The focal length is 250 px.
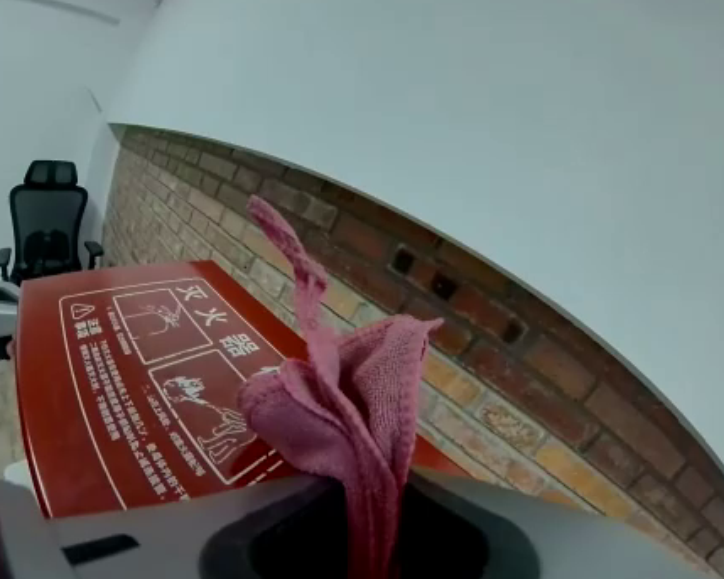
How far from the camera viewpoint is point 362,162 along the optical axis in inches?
11.12

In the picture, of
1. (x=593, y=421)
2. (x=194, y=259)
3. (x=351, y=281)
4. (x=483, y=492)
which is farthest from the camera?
(x=194, y=259)

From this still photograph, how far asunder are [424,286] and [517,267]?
0.181 m

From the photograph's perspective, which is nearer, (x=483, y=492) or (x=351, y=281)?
(x=483, y=492)

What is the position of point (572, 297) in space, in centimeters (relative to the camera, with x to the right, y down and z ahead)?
(18.2, 0.1, 18.1)

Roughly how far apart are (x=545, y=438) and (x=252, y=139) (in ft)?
2.117

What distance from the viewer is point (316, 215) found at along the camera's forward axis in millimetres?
482

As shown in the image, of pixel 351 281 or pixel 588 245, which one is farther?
pixel 351 281

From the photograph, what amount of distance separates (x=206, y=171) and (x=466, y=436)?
36.09 inches

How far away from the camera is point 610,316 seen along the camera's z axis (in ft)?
0.538

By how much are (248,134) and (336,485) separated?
0.483 meters

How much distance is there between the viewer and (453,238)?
240 millimetres

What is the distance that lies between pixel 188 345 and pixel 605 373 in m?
0.461

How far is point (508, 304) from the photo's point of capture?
0.319 metres

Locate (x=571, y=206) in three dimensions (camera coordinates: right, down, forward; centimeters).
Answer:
(18.0, -8.0, 18.2)

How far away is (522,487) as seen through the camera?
0.284 meters

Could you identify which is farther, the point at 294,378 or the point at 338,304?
the point at 338,304

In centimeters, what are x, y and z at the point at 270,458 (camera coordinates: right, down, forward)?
(-4.9, 8.6, 11.1)

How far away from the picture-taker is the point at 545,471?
0.270 m

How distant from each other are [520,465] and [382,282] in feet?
1.216

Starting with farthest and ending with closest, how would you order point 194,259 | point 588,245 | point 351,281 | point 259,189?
point 194,259 → point 259,189 → point 351,281 → point 588,245

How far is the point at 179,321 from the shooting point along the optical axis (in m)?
0.170

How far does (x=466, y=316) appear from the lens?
0.348 metres
